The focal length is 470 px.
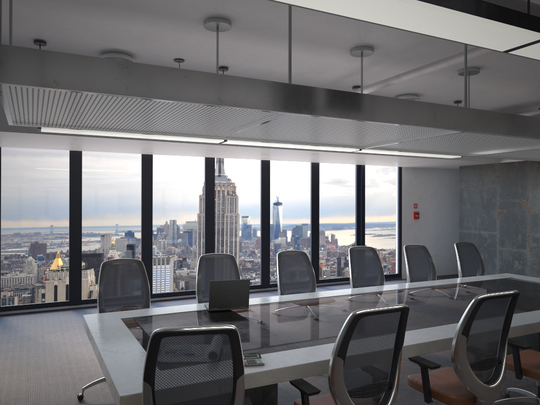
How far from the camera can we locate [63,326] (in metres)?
6.47

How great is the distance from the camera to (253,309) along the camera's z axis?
13.9 ft

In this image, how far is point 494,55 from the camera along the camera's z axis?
5146 mm

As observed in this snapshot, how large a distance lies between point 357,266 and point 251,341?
9.36ft

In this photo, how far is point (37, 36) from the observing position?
461 centimetres

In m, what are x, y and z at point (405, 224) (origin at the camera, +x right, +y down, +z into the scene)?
(3.11, 0.51, 10.69)

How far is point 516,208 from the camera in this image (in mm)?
9046

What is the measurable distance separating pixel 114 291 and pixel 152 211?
3.86 meters

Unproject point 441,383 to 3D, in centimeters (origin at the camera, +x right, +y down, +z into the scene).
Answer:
(120, 127, 328)

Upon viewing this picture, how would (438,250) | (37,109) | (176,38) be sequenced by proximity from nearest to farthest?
(37,109) < (176,38) < (438,250)

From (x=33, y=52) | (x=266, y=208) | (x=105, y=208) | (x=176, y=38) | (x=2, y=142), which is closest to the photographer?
(x=33, y=52)

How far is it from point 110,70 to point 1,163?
18.5 feet

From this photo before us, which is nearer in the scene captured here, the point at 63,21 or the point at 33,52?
the point at 33,52

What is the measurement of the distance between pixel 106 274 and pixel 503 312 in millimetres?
3367

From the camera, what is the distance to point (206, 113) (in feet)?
10.3

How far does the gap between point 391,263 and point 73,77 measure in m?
9.16

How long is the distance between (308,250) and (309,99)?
6.77 metres

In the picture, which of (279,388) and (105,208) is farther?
(105,208)

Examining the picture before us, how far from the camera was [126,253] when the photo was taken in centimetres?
798

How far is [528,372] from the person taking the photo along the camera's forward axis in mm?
3544

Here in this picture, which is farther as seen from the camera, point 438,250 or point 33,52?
point 438,250

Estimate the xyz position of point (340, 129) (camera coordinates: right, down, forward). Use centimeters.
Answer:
(58, -59, 380)

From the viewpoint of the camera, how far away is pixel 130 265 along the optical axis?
456 centimetres
